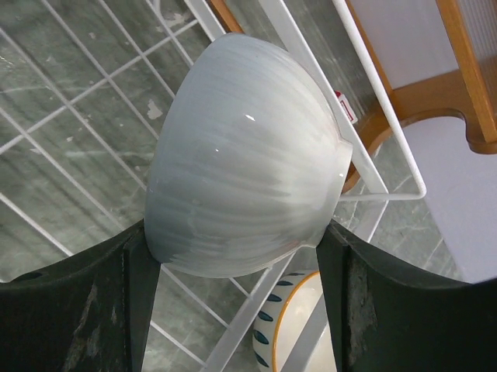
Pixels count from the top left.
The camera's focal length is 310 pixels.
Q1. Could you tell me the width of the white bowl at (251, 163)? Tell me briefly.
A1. About 7.4 cm, judging by the image.

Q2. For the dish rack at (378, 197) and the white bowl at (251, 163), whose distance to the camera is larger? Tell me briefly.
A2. The dish rack.

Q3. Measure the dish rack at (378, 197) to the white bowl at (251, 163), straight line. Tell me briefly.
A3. About 14.6 cm, straight-line.

